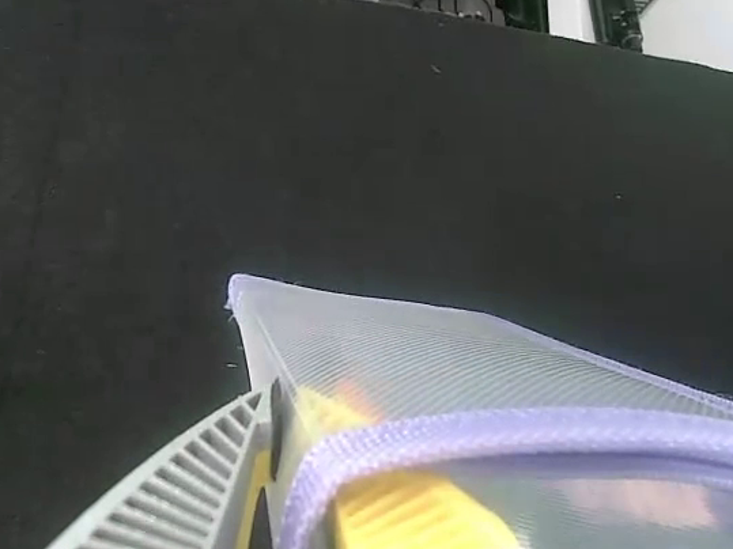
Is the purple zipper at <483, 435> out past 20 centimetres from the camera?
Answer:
no
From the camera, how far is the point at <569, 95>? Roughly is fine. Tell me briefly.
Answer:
Estimated at 37 centimetres.
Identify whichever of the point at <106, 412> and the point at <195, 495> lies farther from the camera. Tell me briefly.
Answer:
Probably the point at <106, 412>.
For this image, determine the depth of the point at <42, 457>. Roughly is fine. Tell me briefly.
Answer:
27 centimetres from the camera.
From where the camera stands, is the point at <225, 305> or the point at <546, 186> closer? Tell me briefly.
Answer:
the point at <225, 305>
